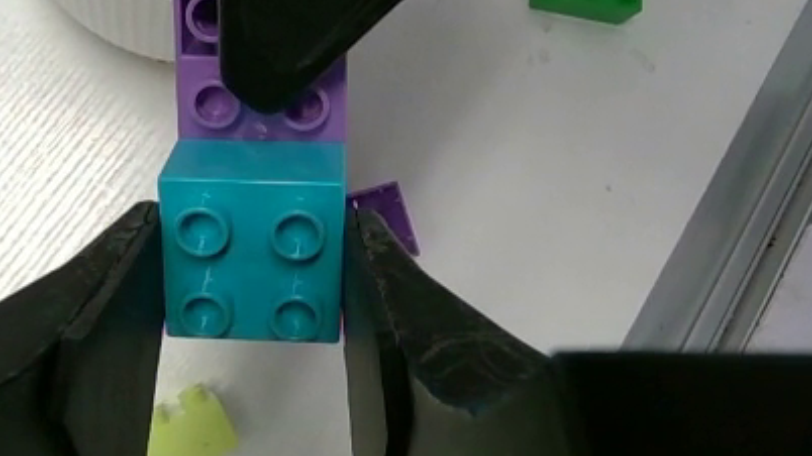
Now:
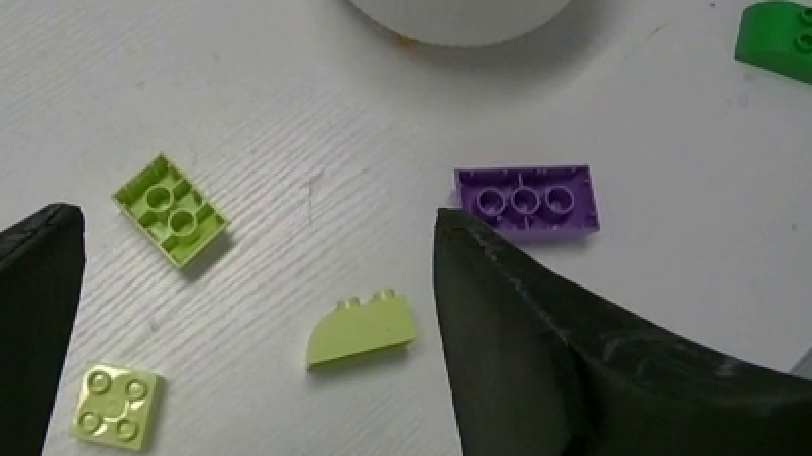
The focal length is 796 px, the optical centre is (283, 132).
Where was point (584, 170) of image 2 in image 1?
[393, 188]
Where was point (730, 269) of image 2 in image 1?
[555, 250]
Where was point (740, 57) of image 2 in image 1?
[535, 5]
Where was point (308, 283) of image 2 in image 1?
hidden
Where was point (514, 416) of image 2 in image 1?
on the gripper
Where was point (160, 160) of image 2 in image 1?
out of view
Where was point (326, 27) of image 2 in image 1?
[62, 56]
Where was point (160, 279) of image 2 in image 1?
out of view
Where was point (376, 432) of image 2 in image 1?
out of view
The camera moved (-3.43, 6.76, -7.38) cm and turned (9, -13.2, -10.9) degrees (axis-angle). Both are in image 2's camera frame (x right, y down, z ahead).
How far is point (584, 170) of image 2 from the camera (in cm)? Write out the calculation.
In image 1: (393, 188)
Lens distortion: small
Without the rotation = (393, 188) rotated by (-9, 13.2, 10.9) degrees = (568, 364)
Shift in y = 364 - 170 = 194 px
Pixels from centre = 364 - 132 = 232 px
Depth = (focal length * move down - pixels from centre * move ahead) / shift = (796 * 6.76 - 232 * (-7.38)) / 194 = (5380.96 - (-1712.16)) / 194 = 7093.12 / 194 = 36.6 cm
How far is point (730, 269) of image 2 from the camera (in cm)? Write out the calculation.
In image 1: (555, 250)
Lens distortion: small
Without the rotation = (555, 250) rotated by (-9, 13.2, 10.9) degrees = (753, 481)
Shift in y = 481 - 269 = 212 px
Pixels from centre = 481 - 132 = 349 px
Depth = (focal length * move down - pixels from centre * move ahead) / shift = (796 * 6.76 - 349 * (-7.38)) / 212 = (5380.96 - (-2575.62)) / 212 = 7956.58 / 212 = 37.5 cm
